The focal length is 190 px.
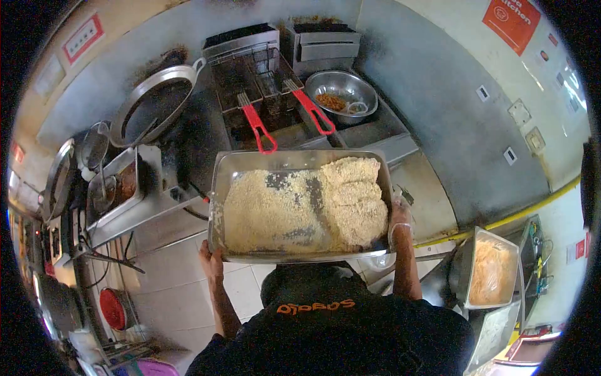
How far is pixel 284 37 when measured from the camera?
2.517ft

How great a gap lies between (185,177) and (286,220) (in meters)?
0.504

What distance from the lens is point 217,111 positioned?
749mm

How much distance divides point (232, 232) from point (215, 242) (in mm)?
78

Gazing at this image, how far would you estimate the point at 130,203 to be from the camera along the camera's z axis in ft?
2.062

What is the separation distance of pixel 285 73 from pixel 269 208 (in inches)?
26.12

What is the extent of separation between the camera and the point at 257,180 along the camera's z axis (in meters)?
0.616

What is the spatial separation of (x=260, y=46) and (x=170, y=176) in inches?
29.36

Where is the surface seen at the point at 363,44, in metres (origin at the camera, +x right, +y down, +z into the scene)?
(0.345, -0.799, 0.837)

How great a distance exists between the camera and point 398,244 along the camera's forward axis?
434 mm

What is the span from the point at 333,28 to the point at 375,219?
0.989 metres

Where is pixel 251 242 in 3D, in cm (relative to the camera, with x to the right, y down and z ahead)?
(-15.4, 17.0, 53.9)

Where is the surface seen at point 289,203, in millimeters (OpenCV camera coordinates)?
(-41, 56, 602)

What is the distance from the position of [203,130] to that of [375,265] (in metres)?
1.253

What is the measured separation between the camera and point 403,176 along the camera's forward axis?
3.706 feet

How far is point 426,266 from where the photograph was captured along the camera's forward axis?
6.467ft

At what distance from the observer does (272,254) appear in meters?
0.527

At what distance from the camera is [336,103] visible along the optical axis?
989 millimetres
